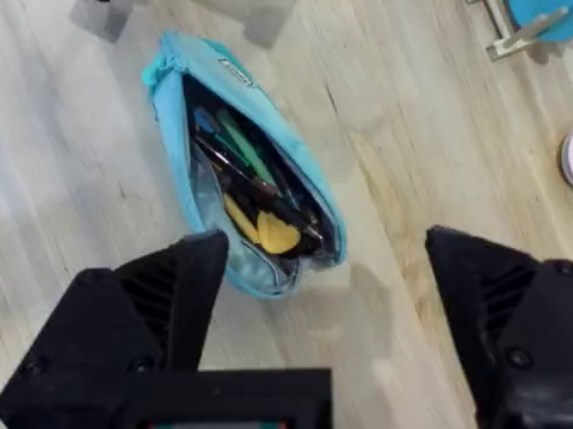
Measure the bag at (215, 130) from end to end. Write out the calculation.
Physical size ≈ 21.9 cm
Opposite edges: (162, 37), (300, 277)
Size in the image = √((300 - 162)² + (277 - 37)²) = 277 px
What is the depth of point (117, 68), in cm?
38.8
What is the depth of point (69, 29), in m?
0.38
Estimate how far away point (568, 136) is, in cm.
47.4
